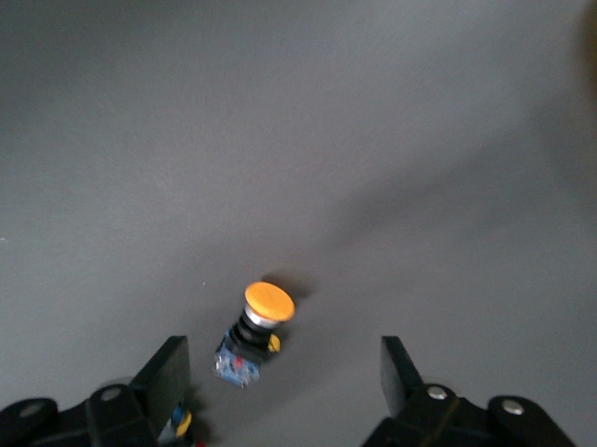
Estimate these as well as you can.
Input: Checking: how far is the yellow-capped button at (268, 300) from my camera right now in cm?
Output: 26.7
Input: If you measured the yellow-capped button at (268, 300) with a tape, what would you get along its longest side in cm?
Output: 4.0
